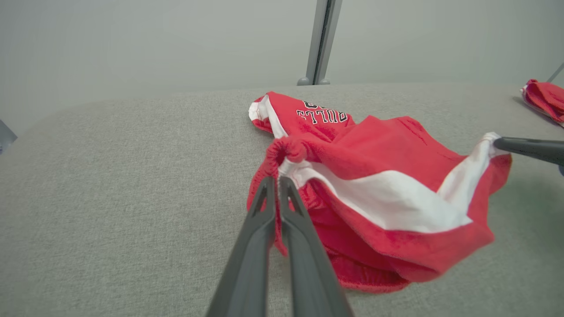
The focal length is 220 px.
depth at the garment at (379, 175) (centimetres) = 11
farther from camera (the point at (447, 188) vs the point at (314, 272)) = point at (447, 188)
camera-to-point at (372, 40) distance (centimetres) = 64
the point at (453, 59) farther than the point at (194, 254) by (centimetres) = 55
